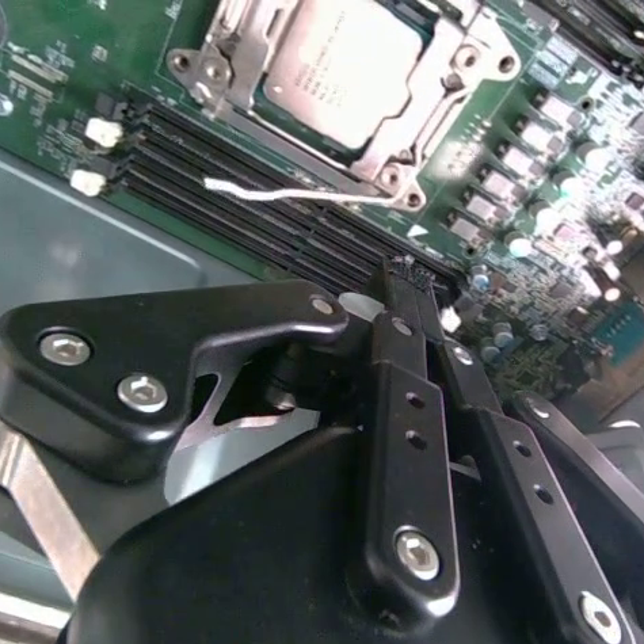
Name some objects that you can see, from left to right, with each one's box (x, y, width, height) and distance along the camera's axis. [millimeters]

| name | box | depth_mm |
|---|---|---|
| silver CPU processor | [167, 0, 354, 212] | 177 |
| white string | [203, 178, 194, 28] | 202 |

